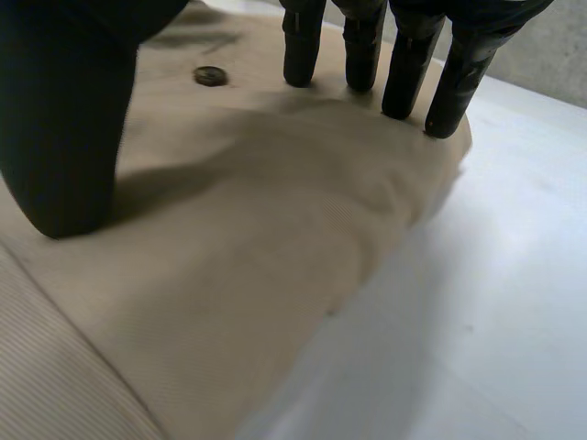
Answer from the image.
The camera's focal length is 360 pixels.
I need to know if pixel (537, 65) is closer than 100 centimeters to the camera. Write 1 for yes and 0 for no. 1
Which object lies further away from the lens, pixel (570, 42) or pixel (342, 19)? pixel (342, 19)
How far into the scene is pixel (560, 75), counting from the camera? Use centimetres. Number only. 49.9
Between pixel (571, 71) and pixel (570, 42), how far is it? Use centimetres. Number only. 3.7
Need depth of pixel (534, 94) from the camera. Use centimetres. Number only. 50.5
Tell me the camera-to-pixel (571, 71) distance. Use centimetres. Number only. 48.9
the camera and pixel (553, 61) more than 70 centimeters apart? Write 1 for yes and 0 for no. 0
